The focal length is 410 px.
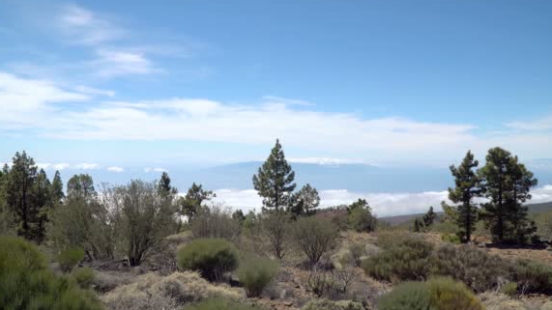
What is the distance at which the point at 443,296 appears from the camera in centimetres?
864

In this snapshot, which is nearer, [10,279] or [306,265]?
[10,279]

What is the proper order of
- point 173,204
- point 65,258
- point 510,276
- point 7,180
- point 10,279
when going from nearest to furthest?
point 10,279, point 65,258, point 510,276, point 173,204, point 7,180

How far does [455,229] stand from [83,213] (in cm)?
3111

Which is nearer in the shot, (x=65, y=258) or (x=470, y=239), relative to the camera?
(x=65, y=258)

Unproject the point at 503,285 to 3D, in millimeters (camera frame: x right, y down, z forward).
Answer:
(7482, 4303, 13633)

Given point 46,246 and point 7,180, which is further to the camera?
point 7,180

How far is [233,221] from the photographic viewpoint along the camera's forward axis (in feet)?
81.5

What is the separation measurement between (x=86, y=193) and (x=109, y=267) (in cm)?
722

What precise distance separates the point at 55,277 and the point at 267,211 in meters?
27.9

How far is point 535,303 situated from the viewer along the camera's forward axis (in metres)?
12.1

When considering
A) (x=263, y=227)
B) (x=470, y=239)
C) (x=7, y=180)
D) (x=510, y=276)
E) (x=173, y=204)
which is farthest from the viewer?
(x=7, y=180)

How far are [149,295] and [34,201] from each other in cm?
3659

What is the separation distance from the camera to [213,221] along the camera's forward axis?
24084mm

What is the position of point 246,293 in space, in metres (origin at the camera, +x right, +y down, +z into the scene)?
(-0.88, 4.05, 11.99)

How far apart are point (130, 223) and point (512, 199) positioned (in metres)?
28.1

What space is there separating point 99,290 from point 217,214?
12.9 meters

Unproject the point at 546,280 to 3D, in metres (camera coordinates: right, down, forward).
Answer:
(10.28, 4.78, 15.74)

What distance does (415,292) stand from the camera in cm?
881

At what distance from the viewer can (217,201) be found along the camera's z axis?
26.3m

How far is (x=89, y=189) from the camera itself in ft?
81.5

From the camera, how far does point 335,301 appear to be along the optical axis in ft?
32.9

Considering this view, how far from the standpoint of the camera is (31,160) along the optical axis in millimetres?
39326
